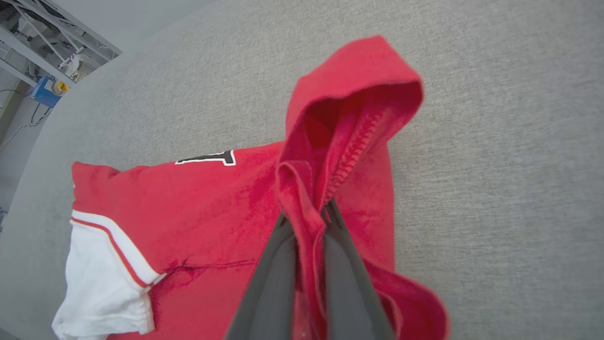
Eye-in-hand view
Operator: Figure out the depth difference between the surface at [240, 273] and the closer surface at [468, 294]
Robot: roughly 4.6 centimetres
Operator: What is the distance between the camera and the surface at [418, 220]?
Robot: roughly 13.2 centimetres
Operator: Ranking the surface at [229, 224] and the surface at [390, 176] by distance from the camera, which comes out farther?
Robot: the surface at [229, 224]
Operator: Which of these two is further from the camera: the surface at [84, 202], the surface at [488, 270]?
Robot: the surface at [84, 202]
